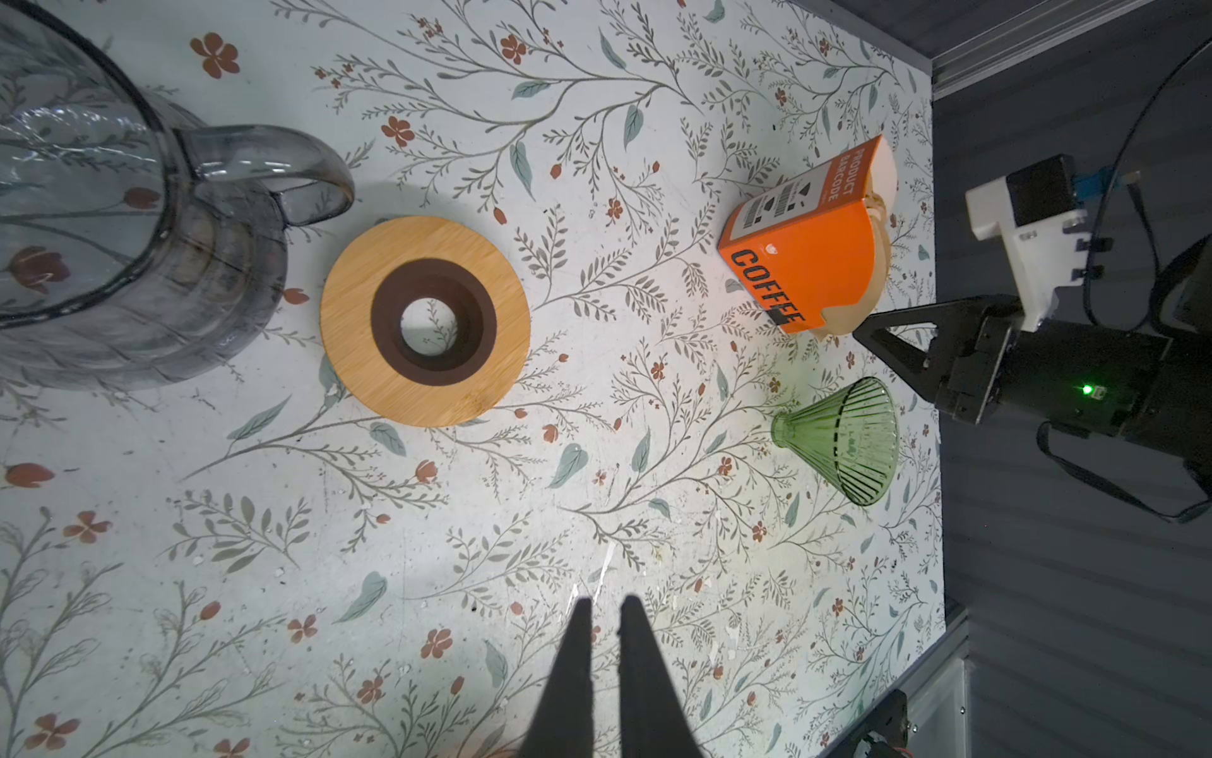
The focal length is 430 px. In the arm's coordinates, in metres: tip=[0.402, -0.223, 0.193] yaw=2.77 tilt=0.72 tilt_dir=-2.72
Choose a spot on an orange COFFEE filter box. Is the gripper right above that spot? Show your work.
Orange COFFEE filter box: at (805, 248)
Where the gripper would land: (442, 481)
Offset right in the image: about 0.232 m
Offset up in the image: about 0.142 m
Image right, in the arm's axes = (cos(yaw), sin(yaw)) = (cos(2.77), sin(2.77)) = (-0.932, 0.363)
Image up, in the arm's axes = (-sin(yaw), cos(yaw)) = (-0.363, -0.932)
Move = offset right * image right + offset up * image up = 0.232 * (-0.932, 0.363) + 0.142 * (-0.363, -0.932) = (-0.268, -0.048) m
Target = tip + move = (0.402, -0.223) + (-0.268, -0.048) = (0.134, -0.271) m
Distance to move = sqrt((-0.268)^2 + (-0.048)^2) = 0.272 m
Lined up (within 0.02 m)? 0.272 >= 0.02, so no
